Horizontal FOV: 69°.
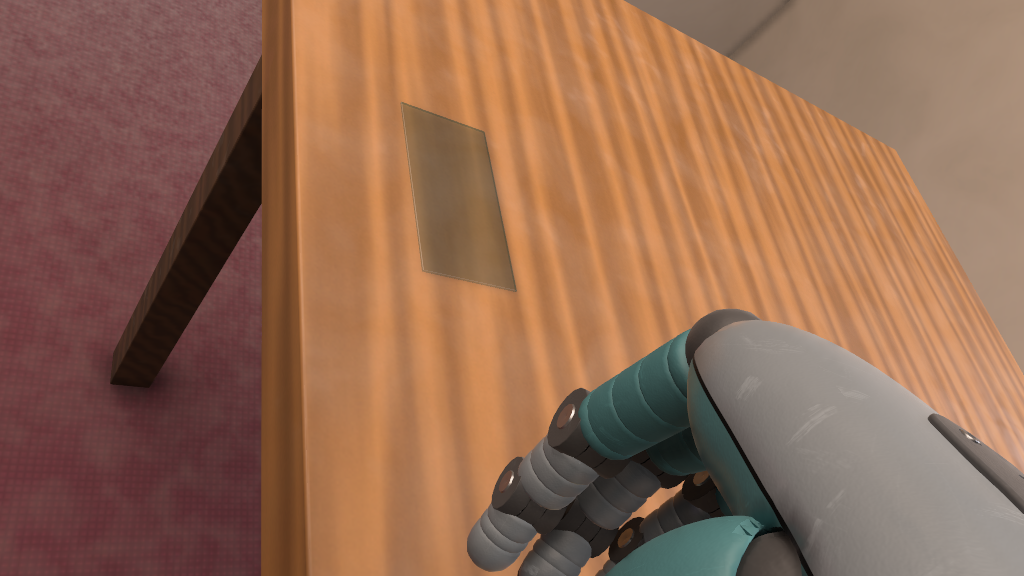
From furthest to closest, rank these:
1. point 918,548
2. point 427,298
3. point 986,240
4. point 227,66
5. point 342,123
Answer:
point 986,240 → point 227,66 → point 342,123 → point 427,298 → point 918,548

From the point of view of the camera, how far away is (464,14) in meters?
0.538

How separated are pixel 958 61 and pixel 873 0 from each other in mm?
390

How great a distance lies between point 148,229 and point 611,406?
3.826ft

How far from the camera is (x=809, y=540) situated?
88 mm

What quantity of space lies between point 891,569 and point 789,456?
0.86 inches

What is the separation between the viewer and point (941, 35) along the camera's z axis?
2179 millimetres

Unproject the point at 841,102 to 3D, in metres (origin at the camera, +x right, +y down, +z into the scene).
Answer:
(1.060, -0.596, 2.407)

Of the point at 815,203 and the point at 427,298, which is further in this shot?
the point at 815,203

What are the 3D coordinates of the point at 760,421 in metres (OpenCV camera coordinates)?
(0.035, 0.019, 0.107)

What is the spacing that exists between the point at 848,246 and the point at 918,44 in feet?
6.117

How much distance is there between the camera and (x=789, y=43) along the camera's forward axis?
2.616 m

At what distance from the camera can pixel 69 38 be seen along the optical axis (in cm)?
125.9

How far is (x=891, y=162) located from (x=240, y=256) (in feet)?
3.224

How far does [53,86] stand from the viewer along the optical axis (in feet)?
3.917

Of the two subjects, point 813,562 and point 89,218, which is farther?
point 89,218

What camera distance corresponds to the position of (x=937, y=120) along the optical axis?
7.033 feet

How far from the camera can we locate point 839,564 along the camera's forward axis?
0.082 m

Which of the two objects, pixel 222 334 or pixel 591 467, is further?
pixel 222 334

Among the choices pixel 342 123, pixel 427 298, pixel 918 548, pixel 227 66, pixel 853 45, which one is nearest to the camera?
pixel 918 548

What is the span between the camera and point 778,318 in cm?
57.7

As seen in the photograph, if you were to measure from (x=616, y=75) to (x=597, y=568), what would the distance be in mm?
422

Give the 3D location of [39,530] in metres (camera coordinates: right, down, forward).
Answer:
(-0.555, 0.285, 0.879)
